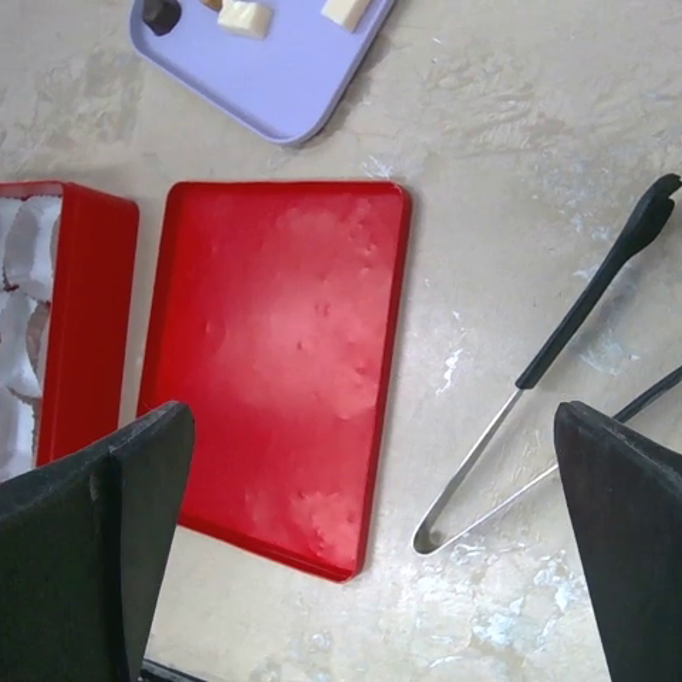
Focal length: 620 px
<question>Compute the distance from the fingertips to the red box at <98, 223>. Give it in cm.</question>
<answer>Roughly 38.2 cm.</answer>
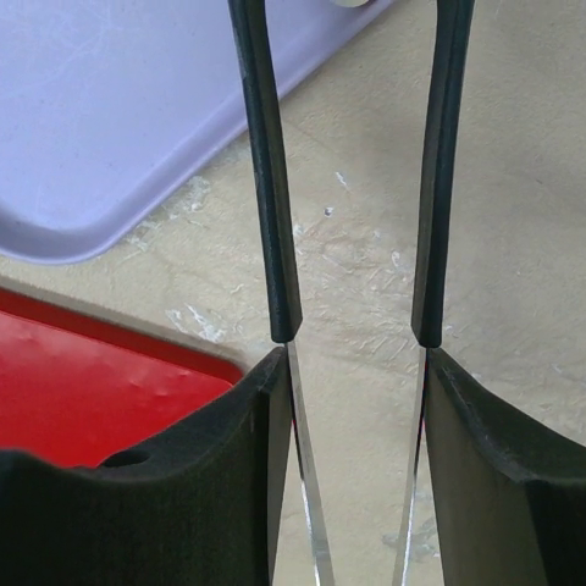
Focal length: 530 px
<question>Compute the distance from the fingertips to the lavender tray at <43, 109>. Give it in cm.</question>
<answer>Roughly 13.0 cm.</answer>
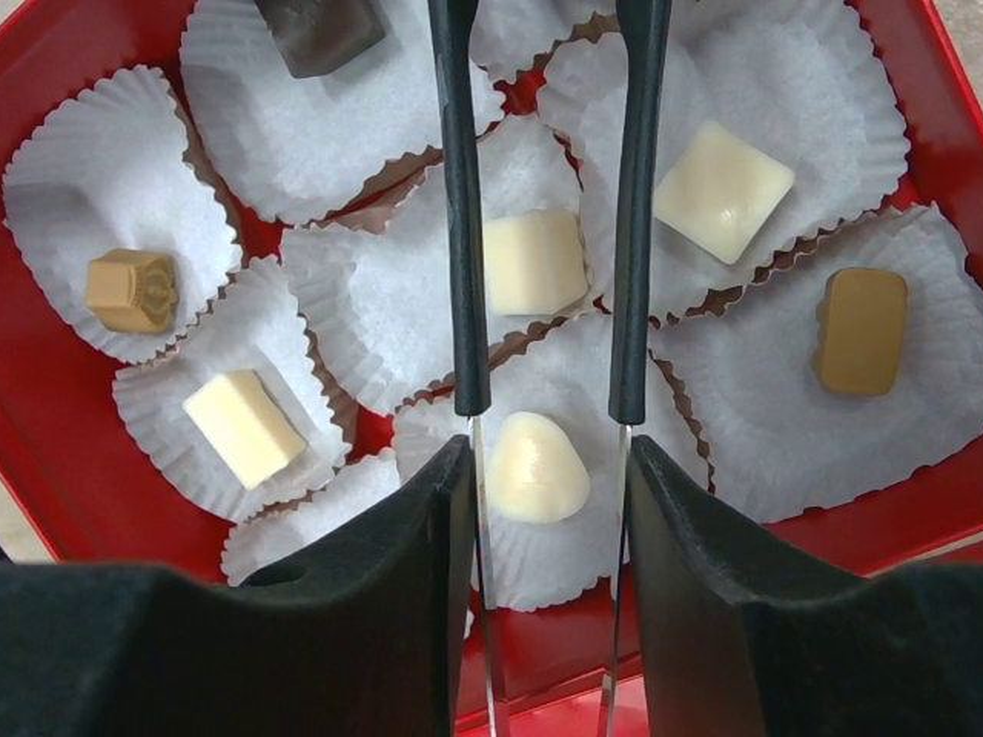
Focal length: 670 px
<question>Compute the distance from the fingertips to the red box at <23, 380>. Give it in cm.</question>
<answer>Roughly 16.5 cm.</answer>
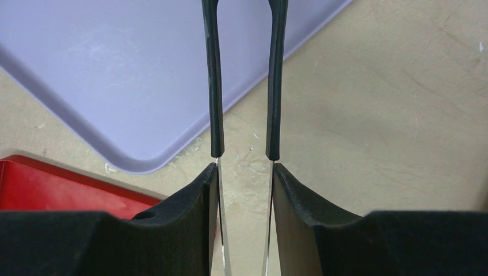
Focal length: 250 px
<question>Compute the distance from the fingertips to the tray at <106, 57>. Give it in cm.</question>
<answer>Roughly 14.5 cm.</answer>
